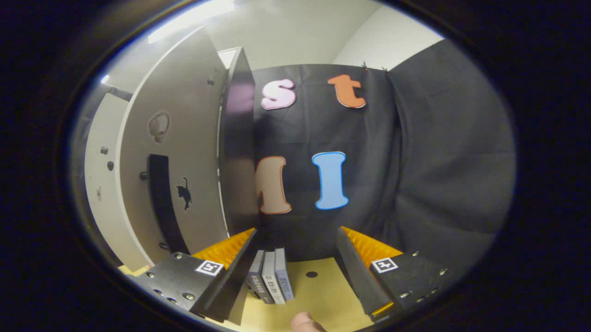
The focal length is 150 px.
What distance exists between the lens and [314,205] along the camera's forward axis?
72.2cm

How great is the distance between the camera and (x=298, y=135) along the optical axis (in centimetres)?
71.9

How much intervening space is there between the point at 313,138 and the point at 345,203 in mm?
406

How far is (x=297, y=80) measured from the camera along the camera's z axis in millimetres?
736

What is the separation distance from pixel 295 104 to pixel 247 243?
0.776 metres

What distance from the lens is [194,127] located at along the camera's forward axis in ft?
0.773

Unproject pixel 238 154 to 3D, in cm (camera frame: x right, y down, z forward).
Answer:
(-17.8, -5.4, 43.3)

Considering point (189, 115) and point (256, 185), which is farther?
point (256, 185)

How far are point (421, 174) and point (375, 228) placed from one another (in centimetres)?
46.0

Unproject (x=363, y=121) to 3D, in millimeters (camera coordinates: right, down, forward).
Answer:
(374, -305, 723)

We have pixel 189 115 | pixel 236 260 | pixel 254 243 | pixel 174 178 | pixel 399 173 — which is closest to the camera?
pixel 236 260

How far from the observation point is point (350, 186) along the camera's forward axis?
0.716 m

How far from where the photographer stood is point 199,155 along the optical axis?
259mm

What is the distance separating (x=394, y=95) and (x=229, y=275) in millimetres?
1108

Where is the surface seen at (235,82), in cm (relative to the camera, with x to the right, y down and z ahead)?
(-18.9, -30.8, 36.2)

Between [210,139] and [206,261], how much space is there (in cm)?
31.0

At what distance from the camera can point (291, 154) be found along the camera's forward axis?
0.716m

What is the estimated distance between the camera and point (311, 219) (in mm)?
726

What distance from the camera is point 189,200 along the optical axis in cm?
21.7

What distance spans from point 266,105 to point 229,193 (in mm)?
604

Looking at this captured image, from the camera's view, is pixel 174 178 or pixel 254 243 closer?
pixel 254 243

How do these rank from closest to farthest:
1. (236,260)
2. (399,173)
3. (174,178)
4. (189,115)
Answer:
(236,260), (174,178), (189,115), (399,173)

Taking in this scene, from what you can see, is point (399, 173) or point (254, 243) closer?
point (254, 243)
